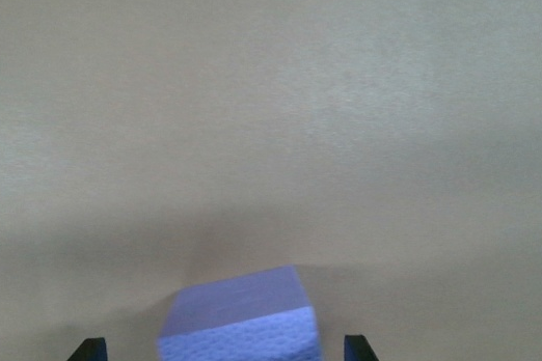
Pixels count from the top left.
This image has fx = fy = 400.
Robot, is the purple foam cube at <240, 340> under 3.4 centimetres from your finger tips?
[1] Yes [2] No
[1]
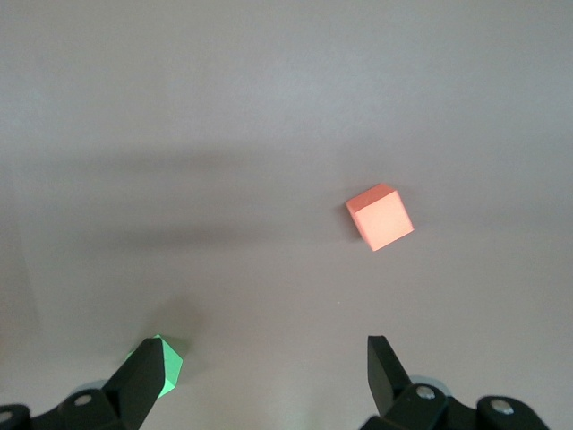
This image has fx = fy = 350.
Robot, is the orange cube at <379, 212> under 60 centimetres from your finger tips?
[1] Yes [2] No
[1]
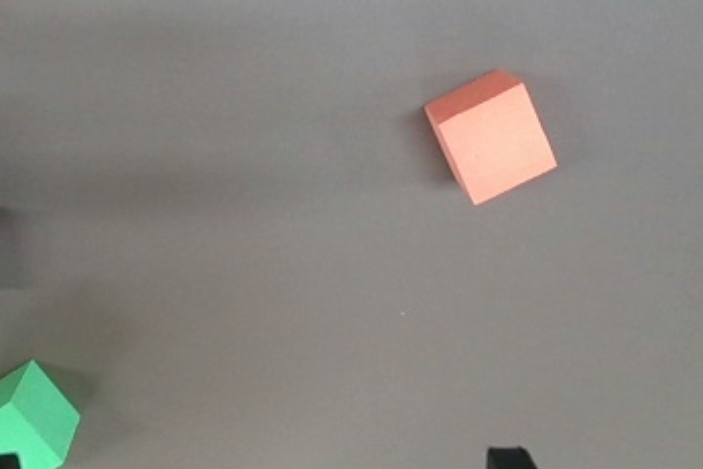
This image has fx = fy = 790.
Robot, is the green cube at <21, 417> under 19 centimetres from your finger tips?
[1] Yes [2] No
[2]
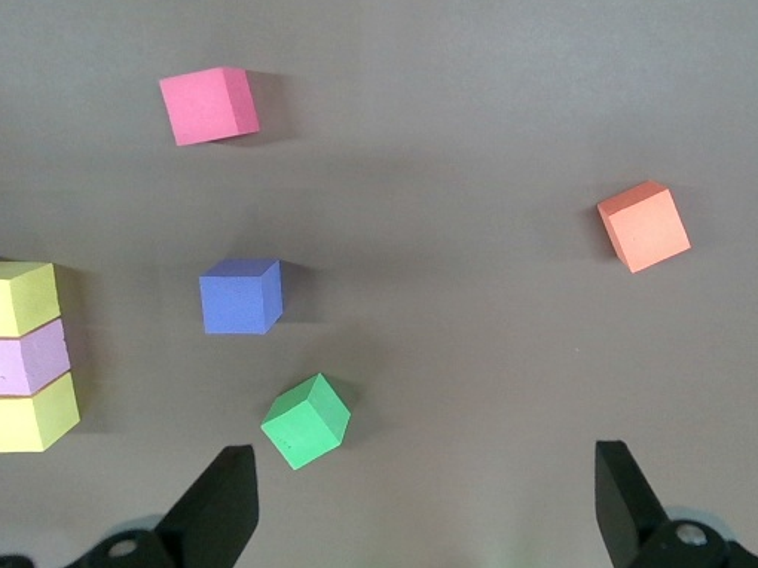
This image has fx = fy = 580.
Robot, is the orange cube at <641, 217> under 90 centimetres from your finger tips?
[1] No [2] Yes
[2]
